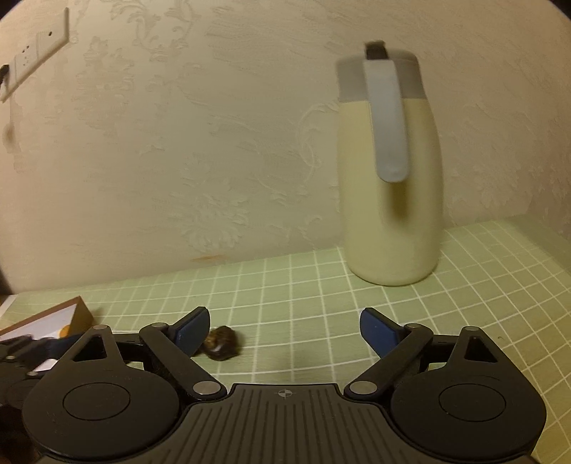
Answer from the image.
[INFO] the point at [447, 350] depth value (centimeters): 7.7
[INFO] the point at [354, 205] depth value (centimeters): 28.9
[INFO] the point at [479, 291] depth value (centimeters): 26.0
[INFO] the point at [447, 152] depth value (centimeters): 35.8
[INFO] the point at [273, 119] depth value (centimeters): 34.6
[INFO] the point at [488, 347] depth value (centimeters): 6.5
